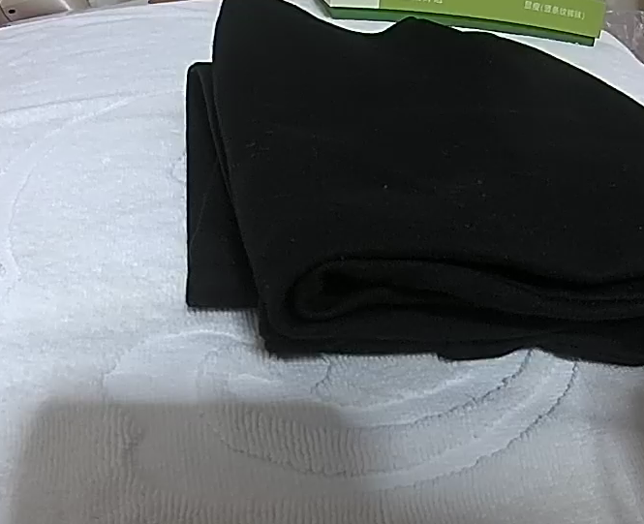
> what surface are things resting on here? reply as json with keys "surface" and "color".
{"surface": "textured fabric cover", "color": "white"}
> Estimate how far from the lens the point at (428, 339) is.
14 cm
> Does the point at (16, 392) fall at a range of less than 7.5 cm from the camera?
No
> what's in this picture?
a folded piece of black clothing or cloth lies on a white textured cover, with part of a green box behind it.
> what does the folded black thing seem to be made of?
soft fabric
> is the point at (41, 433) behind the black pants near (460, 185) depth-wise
No
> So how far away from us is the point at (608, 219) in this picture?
15 cm
